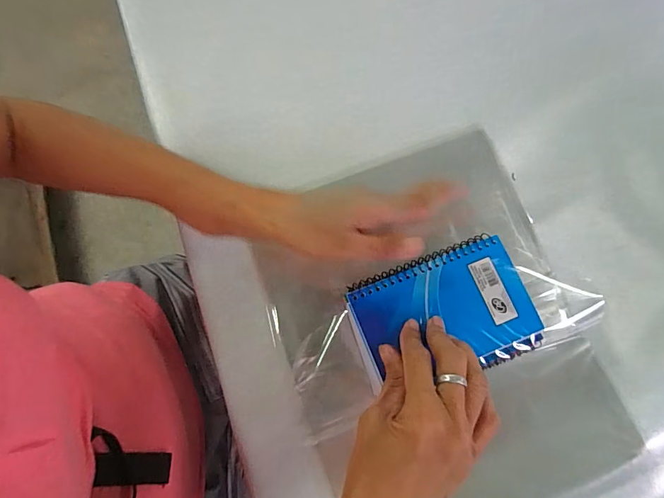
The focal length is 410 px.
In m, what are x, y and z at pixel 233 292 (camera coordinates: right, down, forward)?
(-0.088, 0.038, 0.371)

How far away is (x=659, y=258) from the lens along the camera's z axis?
0.386 m

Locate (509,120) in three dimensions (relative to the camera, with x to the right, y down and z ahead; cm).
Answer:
(17.9, -12.9, 41.5)

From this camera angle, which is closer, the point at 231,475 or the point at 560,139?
the point at 560,139

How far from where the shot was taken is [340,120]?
413 millimetres

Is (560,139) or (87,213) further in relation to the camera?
(87,213)

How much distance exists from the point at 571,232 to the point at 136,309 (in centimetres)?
46.5

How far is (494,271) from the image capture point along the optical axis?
322 millimetres

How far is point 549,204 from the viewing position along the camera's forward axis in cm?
40.4

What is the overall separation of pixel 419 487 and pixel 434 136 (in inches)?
12.12

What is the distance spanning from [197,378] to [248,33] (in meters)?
0.399

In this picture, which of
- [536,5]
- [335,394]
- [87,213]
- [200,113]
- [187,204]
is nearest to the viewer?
[187,204]

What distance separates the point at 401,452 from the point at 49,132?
1.059 feet

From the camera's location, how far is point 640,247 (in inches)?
15.40

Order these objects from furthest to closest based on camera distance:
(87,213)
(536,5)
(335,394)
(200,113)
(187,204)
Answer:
(87,213) > (536,5) > (200,113) > (335,394) > (187,204)

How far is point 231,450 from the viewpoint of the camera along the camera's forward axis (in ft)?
1.582

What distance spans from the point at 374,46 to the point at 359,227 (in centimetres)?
24.8

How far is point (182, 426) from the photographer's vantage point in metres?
0.429

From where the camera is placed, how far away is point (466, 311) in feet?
1.039

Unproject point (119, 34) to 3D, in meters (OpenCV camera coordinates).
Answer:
(-0.703, -0.711, 1.384)

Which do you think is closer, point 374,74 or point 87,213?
point 374,74

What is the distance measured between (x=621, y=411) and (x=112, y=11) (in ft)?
5.612

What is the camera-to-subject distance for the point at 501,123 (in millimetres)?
415
